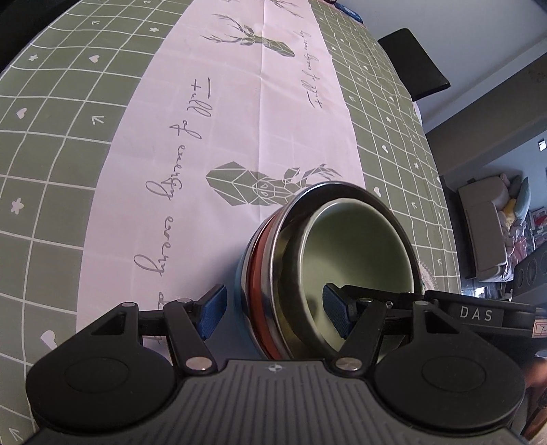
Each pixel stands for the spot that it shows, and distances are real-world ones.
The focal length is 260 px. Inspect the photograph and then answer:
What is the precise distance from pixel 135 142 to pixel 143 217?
7.1 cm

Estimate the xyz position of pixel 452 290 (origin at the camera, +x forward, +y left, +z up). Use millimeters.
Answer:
(362, -315, -109)

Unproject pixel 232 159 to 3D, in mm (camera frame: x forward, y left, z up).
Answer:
(234, 39, 66)

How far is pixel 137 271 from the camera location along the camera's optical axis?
16.5cm

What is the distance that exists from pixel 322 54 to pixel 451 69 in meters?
1.124

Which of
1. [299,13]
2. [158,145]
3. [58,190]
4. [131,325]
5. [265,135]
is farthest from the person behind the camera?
[299,13]

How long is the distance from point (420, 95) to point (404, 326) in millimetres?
735

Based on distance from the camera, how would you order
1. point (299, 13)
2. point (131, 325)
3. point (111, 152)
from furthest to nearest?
point (299, 13) > point (111, 152) > point (131, 325)

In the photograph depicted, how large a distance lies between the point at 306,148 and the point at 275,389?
0.273m

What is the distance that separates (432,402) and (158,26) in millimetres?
437

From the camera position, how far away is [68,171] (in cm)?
15.5

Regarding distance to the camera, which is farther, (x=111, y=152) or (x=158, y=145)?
(x=158, y=145)

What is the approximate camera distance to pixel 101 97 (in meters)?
0.185

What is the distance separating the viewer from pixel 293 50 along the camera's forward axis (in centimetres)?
36.8

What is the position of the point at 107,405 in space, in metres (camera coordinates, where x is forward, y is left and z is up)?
(0.038, 0.037, -0.040)

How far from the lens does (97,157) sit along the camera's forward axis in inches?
6.73

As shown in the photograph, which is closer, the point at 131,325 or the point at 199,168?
the point at 131,325

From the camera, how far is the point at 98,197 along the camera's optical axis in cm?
16.4

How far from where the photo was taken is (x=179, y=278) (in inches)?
7.00

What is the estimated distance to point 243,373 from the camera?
57mm

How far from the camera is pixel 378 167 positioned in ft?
1.158

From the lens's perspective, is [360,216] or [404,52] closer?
[360,216]

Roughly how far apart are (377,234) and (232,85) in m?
0.236
